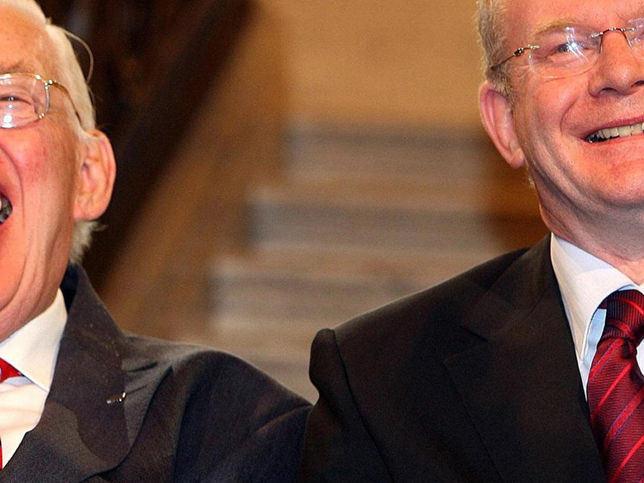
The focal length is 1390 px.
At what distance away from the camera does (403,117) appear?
519 cm

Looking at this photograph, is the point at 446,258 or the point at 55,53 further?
the point at 446,258

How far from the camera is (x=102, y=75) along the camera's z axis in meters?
4.04

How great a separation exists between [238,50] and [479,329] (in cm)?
296

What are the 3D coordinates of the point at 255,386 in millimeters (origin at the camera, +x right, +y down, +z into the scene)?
(-111, 241, 2302)

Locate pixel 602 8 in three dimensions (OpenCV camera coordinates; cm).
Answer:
(43, -36, 217)

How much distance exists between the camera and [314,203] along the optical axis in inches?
171

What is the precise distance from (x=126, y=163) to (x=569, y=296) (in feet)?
7.00

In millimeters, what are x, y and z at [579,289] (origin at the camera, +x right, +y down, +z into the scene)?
(403, 75, 2182)

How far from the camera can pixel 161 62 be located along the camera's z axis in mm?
4409

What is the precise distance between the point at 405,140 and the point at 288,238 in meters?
0.60

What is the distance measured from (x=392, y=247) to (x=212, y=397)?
2.12m

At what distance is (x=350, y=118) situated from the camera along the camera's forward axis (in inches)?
187

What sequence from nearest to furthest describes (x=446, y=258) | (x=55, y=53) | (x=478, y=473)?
(x=478, y=473) → (x=55, y=53) → (x=446, y=258)

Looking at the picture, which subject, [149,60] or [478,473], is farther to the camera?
[149,60]

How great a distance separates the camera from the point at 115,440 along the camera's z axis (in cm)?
215

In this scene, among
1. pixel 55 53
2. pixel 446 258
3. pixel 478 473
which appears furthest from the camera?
pixel 446 258

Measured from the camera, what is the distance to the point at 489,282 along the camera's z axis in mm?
2324

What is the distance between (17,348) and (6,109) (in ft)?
1.33

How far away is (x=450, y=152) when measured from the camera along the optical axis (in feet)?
15.4

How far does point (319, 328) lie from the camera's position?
4.04m

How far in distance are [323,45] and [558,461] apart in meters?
3.82

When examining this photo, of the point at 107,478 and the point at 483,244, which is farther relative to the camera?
the point at 483,244
